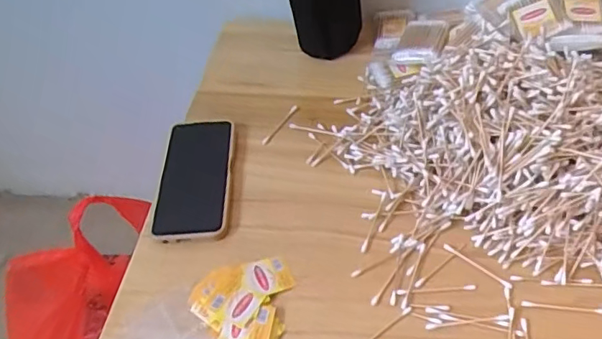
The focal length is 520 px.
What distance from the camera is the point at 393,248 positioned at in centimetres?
50.0

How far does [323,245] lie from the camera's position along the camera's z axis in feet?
1.683

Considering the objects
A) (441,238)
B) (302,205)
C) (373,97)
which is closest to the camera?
(441,238)

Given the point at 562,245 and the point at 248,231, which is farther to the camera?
the point at 248,231

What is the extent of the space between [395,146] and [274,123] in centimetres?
15.9

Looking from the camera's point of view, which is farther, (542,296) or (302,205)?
(302,205)

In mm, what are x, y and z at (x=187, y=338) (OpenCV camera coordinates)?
(-99, 147, 452)

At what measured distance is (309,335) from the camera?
17.76 inches

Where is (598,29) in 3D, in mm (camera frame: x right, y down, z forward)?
(345, -162, 589)

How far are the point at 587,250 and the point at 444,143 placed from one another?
0.545ft

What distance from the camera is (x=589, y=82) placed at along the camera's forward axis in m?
0.504

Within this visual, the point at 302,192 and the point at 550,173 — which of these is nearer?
the point at 550,173

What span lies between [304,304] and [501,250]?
19.4 cm

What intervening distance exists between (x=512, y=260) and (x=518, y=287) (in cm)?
2.9

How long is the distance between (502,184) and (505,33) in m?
0.223

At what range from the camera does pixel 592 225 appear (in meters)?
0.470

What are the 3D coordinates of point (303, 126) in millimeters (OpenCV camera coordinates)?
(3, -53, 626)

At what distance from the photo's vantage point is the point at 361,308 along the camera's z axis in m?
0.465

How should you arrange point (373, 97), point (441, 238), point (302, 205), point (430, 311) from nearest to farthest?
point (430, 311) → point (441, 238) → point (302, 205) → point (373, 97)

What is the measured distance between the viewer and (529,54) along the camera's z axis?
51.4cm

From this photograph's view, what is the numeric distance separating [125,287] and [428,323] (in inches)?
11.25

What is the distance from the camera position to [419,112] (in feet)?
1.771

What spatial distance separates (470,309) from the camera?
17.86 inches
